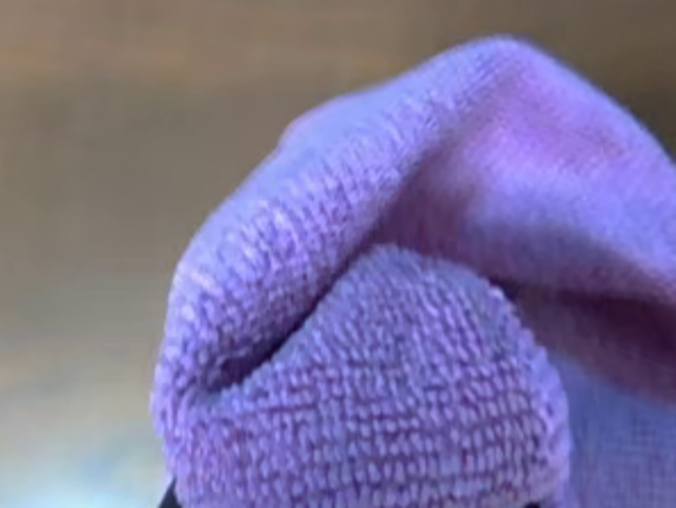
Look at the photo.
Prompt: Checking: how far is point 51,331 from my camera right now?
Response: Roughly 39.5 cm from the viewpoint.

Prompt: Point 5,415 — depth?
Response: It's roughly 38.6 cm from the lens.

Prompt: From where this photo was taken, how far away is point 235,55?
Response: Estimated at 42.8 cm.

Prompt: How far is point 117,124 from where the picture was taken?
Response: 42.2 cm or so.

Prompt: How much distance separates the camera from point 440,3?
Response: 42.8 cm, roughly.

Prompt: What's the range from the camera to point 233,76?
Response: 42.5 cm or so.

